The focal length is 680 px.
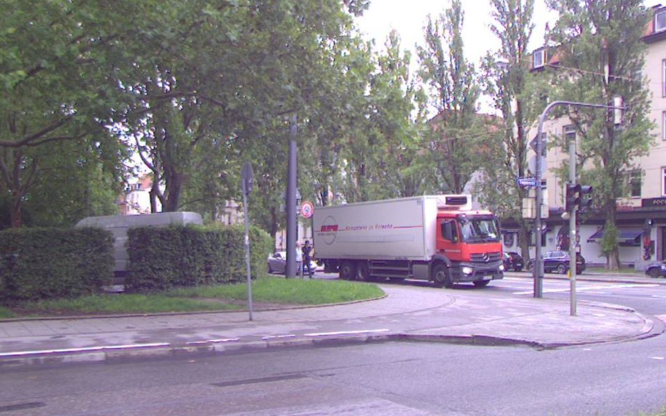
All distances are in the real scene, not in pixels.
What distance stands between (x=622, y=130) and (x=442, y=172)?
20396mm

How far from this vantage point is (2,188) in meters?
45.5

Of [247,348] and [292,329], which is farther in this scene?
[292,329]

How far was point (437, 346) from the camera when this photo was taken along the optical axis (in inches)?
406

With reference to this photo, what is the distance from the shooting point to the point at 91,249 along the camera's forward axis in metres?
16.6

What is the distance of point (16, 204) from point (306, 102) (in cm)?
3264

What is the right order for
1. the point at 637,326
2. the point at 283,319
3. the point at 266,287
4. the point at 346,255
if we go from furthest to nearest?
the point at 346,255
the point at 266,287
the point at 637,326
the point at 283,319

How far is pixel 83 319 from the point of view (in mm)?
11962

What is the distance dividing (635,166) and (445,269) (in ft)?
120

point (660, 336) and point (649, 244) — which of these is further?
point (649, 244)

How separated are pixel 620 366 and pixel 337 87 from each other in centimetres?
738

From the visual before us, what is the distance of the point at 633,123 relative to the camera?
160 ft

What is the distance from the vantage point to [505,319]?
13.1 metres

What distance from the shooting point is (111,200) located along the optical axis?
2090 inches

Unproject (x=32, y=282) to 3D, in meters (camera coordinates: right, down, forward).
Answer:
(-6.48, 1.54, 14.36)

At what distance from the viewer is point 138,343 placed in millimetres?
9536

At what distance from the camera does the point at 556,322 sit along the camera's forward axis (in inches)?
523

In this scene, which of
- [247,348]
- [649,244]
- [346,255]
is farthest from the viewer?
[649,244]

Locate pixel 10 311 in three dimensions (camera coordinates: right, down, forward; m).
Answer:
(-5.83, 1.80, 12.05)

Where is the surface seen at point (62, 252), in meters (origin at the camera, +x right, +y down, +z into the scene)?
(-6.12, 0.97, 15.12)

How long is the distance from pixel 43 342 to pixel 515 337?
283 inches

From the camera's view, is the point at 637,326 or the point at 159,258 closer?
the point at 637,326

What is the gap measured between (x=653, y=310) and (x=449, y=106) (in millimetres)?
52464
